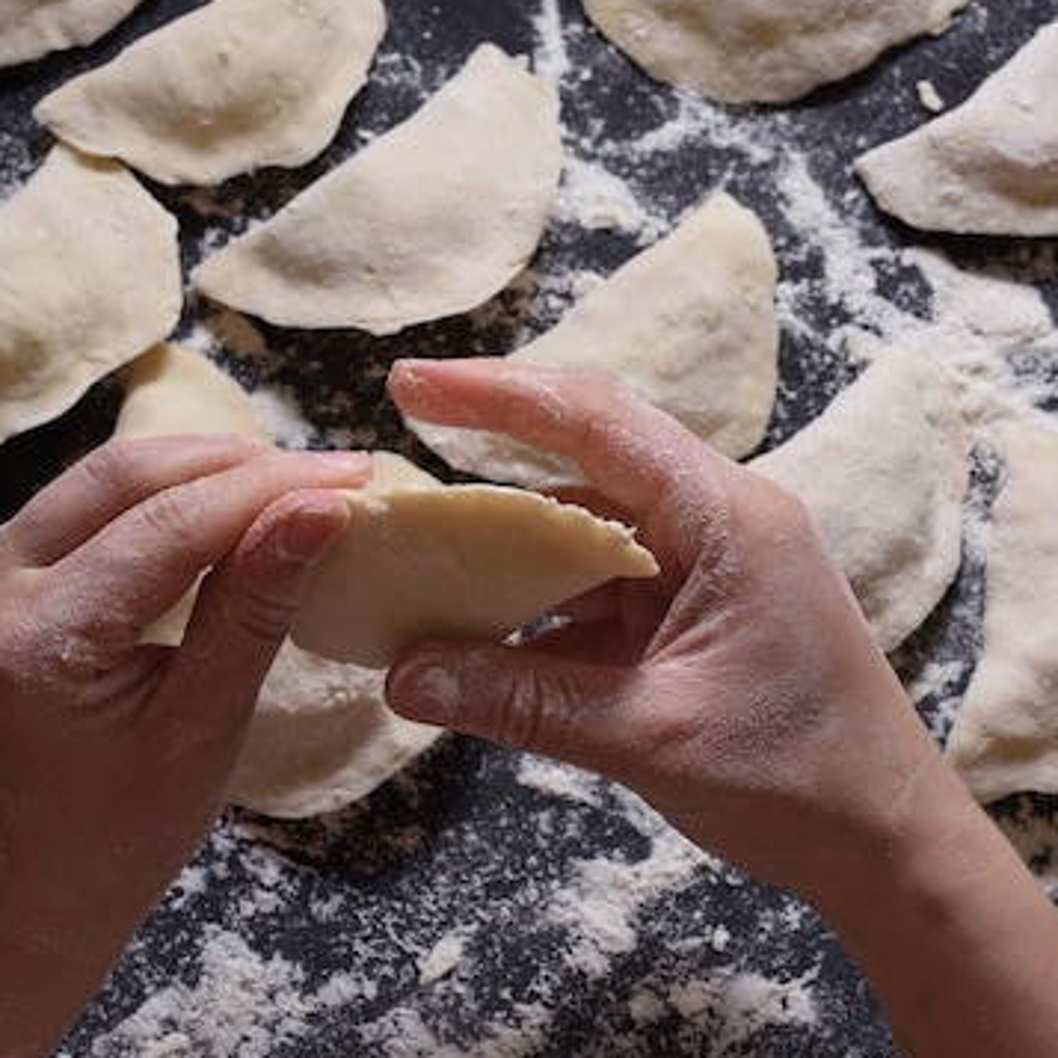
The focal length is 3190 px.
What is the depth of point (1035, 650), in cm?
75.3
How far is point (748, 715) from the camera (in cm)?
65.9
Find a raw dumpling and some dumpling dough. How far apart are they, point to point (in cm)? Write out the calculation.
Raw dumpling: pixel (410, 214), depth ≈ 77.4 cm
Dumpling dough: pixel (4, 321), depth ≈ 76.1 cm
Gap across the image ≈ 10.0 cm
Depth gap = 77.4 - 76.1 = 1.3 cm
Distance = √(gap across the image² + depth gap²) = √(10.0² + 1.3²) = 10.1 cm
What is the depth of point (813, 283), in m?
0.791
